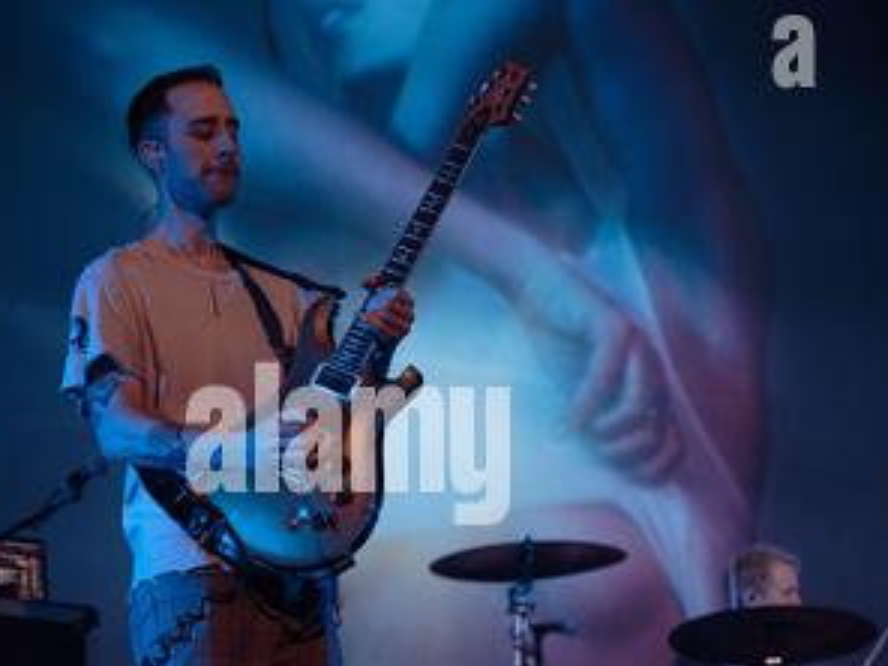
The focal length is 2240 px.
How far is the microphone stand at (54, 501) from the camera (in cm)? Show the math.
Edge pixels: (10, 538), (103, 456)
True size: about 37.5 cm
Size in the image = sqrt((103 - 10)^2 + (538 - 456)^2) = 124 px
Depth = focal length * true size / size in the image = 2240 * 37.5 / 124 = 677.4 cm
